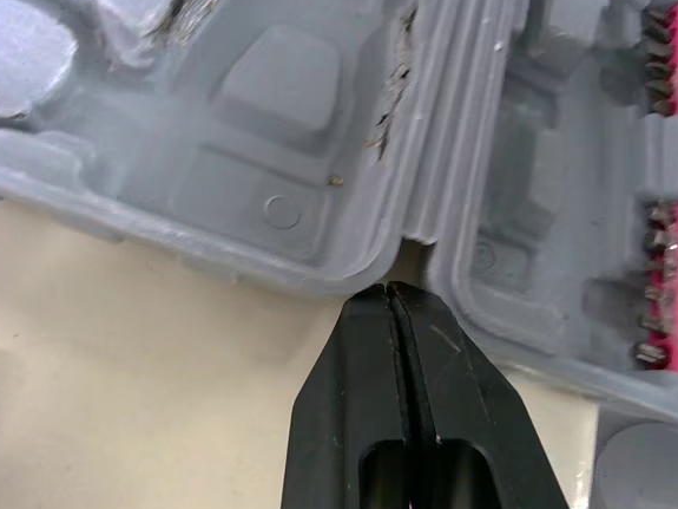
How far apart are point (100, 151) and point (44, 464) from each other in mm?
60

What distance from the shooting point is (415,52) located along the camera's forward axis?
0.353 ft

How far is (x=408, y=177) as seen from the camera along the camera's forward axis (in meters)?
0.092

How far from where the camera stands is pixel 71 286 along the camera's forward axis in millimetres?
91

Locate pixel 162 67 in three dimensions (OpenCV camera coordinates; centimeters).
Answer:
(-3.9, -4.1, 10.1)

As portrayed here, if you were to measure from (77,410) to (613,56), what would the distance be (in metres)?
0.170

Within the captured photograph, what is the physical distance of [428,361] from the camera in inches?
2.63

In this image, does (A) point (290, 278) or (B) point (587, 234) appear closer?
(A) point (290, 278)

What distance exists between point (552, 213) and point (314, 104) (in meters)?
0.064

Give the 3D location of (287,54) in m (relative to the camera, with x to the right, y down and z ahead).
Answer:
(-0.013, -0.048, 0.111)

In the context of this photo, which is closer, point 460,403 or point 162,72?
point 460,403

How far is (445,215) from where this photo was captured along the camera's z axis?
0.307 ft

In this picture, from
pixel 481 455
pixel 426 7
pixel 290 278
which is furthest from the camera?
pixel 426 7

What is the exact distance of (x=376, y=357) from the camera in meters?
0.069

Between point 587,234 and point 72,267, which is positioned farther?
point 587,234

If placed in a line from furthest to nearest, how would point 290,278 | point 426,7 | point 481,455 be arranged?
1. point 426,7
2. point 290,278
3. point 481,455

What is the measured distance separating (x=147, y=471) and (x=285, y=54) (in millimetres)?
95

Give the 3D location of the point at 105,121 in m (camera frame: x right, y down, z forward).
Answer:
(-0.049, -0.028, 0.097)

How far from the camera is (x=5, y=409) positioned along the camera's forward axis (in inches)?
3.31

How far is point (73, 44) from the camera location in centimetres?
9.5

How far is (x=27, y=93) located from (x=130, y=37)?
23mm

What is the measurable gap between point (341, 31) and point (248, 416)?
9.6cm

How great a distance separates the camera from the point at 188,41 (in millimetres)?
104
